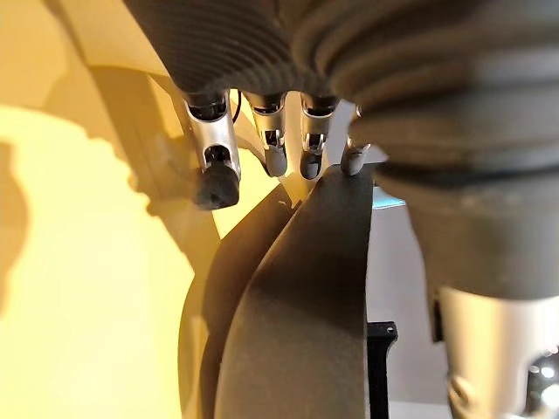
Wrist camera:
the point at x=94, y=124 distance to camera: 69 mm.
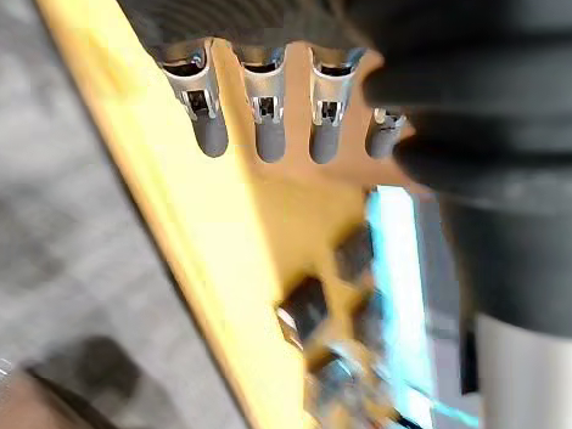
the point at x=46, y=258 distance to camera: 559 mm.
